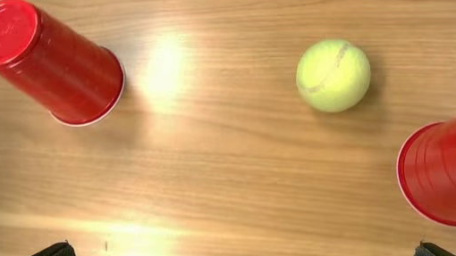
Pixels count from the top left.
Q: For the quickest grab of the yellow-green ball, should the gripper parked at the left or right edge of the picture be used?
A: right
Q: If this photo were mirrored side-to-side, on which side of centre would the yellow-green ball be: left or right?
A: left
